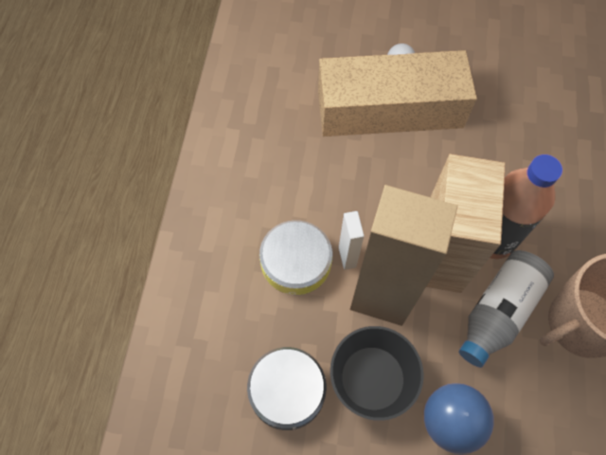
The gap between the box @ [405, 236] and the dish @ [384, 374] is 1.9 cm.
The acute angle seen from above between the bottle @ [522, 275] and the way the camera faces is 37°.
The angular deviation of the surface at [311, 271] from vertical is 90°.
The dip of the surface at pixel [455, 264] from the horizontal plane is 90°.
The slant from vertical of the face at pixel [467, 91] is 90°.
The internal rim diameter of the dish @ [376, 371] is 9.4 cm.
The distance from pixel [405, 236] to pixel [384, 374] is 24.1 cm.
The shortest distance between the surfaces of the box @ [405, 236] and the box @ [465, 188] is 0.8 cm.
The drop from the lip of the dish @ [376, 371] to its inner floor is 3.9 cm.
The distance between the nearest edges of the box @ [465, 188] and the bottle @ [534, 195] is 0.6 cm.
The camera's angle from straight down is 24°.
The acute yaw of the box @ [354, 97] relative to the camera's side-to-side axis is 4°.
